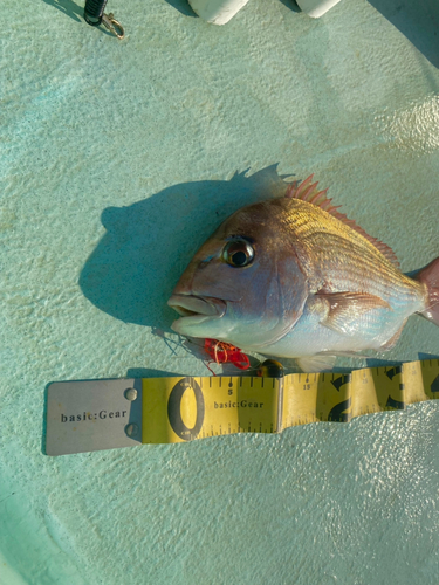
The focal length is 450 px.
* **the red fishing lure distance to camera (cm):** 50.0
